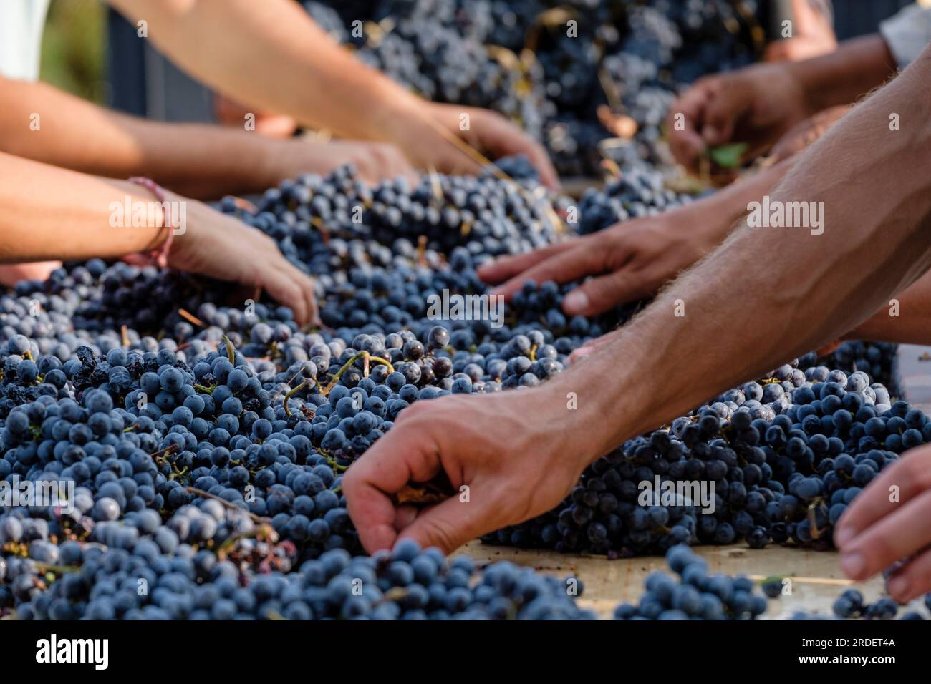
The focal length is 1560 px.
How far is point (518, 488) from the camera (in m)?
0.812
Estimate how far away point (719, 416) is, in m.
0.912
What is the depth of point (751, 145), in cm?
160.7
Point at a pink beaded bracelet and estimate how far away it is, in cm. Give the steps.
Position in the image: (167, 223)
Endpoints: (155, 182), (155, 265)
Size in pixels = 265 - 182 = 83 px
Physical size ≈ 6.0 cm
Distance from the camera = focal length * physical size / size in pixels = 1560 * 6.0 / 83 = 112.8 cm
